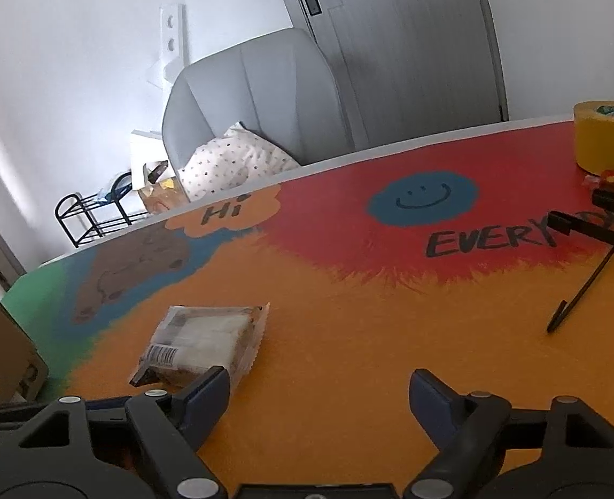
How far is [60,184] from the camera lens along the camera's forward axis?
2.228 meters

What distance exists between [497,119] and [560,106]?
678 mm

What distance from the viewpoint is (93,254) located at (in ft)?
1.654

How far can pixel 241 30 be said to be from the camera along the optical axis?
1.661 meters

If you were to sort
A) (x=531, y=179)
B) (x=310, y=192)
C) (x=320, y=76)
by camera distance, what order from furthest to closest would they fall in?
1. (x=320, y=76)
2. (x=310, y=192)
3. (x=531, y=179)

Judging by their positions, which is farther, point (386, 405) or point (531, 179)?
point (531, 179)

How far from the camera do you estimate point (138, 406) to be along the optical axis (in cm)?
8.3

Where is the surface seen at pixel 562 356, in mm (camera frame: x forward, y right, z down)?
(166, 129, 52)

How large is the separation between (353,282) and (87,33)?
2193 mm

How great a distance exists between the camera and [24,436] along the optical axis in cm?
6.2

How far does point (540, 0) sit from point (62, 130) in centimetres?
245.9

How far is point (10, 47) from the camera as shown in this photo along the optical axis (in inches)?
66.34

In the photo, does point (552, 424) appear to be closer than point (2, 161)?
Yes

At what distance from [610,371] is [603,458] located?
0.448ft

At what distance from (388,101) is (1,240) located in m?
2.777

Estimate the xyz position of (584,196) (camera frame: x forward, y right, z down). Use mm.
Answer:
(260, 219, -46)

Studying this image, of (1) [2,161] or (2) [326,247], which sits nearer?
(2) [326,247]

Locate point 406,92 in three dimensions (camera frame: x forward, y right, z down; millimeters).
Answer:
(1763, 470, -757)

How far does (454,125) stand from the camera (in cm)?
182.4

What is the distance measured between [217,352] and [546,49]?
1410 millimetres

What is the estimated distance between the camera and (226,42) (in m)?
1.695

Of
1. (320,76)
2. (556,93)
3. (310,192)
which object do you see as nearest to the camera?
(310,192)

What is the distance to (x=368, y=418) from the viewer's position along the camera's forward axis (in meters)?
0.181
